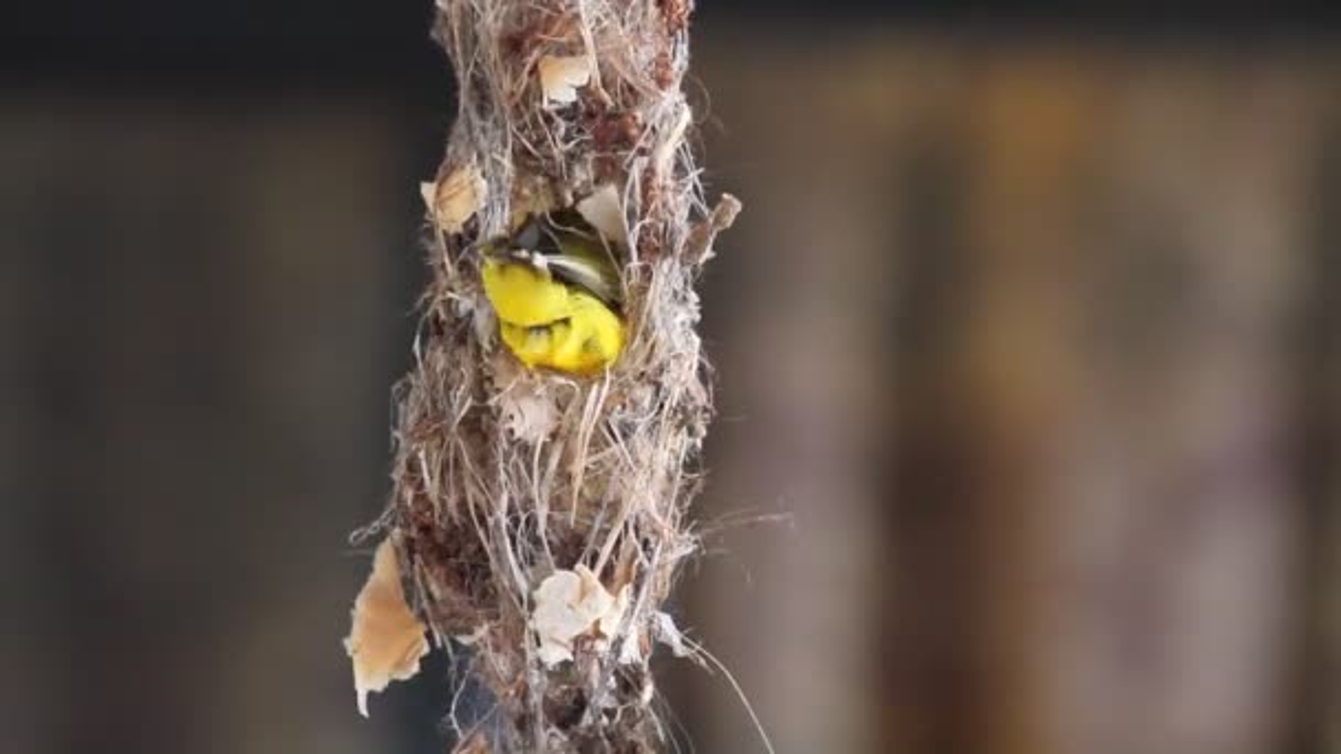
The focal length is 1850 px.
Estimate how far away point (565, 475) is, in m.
0.410
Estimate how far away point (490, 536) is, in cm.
40.7
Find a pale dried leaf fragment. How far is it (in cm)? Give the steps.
Location: (382, 631)
Edge pixels: (367, 715), (389, 539)
Apparent size = sqrt((389 - 367)**2 + (715 - 539)**2) = 177 px
Physical size ~ 4.1 cm
Distance from the camera = focal length * physical size / apparent size = 1850 * 4.1 / 177 = 42.9 cm
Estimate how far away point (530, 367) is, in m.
0.402
